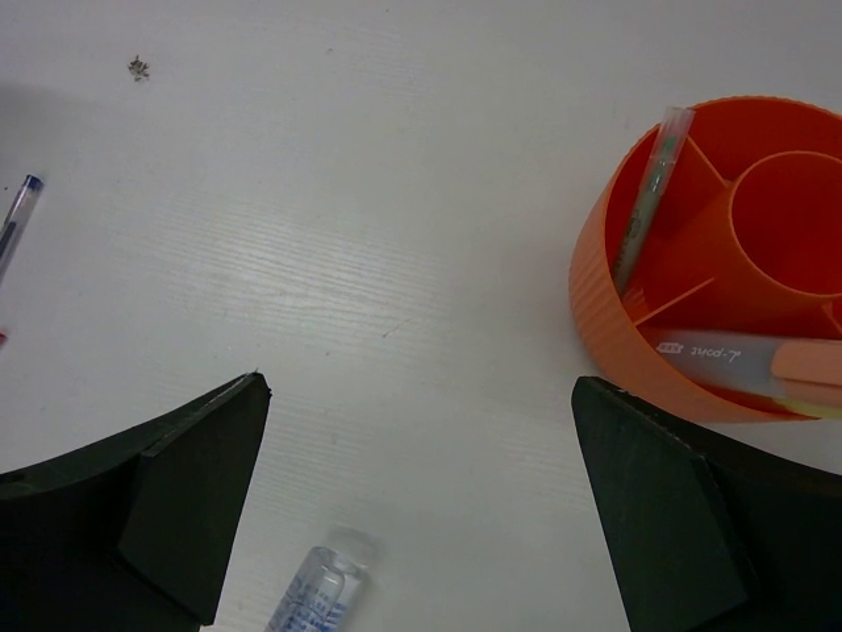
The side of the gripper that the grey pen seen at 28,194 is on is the left.
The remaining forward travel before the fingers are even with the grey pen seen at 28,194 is 0.205 m.
